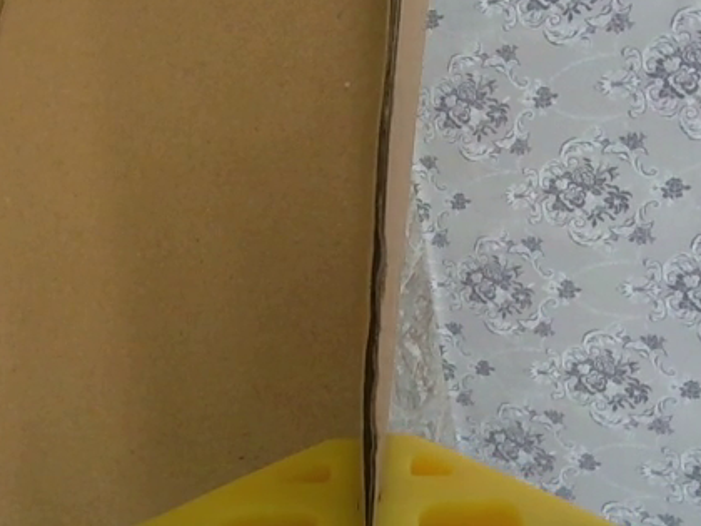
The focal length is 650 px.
Operator: Estimate the distance that separates pixel (189,339) and pixel (69,511). [inches] Number only.
Robot: 1.8
Operator: Is the camera closer to pixel (189,339) than to pixel (650,60)?
Robot: yes
Operator: Say which is nearer to the lens: pixel (69,511) or pixel (590,244).
Robot: pixel (69,511)
Operator: Depth to pixel (691,79), please. [inches] Number only.
Robot: 12.7
